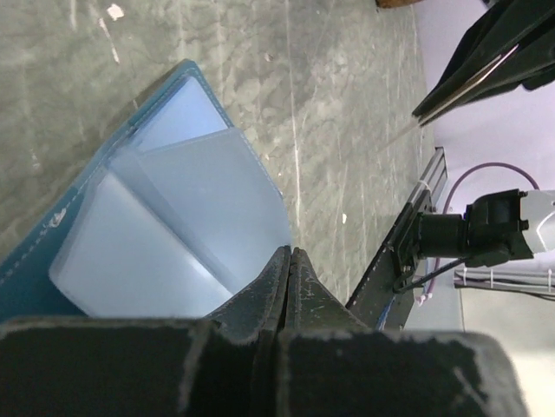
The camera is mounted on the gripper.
Which is farther away in this picture, the spot at (14, 265) or the spot at (538, 127)?
Answer: spot at (538, 127)
How much farther than the spot at (147, 162) is the spot at (519, 286) from the camera? In centimeters, please.
Answer: 56.0
Does the spot at (64, 300) sit beyond the 30 centimetres mark from the camera? Answer yes or no.
Answer: no
What depth would a depth sensor at the camera report for the spot at (237, 214)? In centimeters, please.
Answer: 20.9
Distance of the spot at (299, 258) relative to the spot at (519, 286)? In centimeters, please.
Answer: 79.8
Let me know whether the spot at (299, 258) is farther from the camera than 25 centimetres. Answer yes or no.
Answer: no
Using depth, how far is the spot at (14, 265) from the spot at (538, 127)? In centimeters, please.
Answer: 76.2
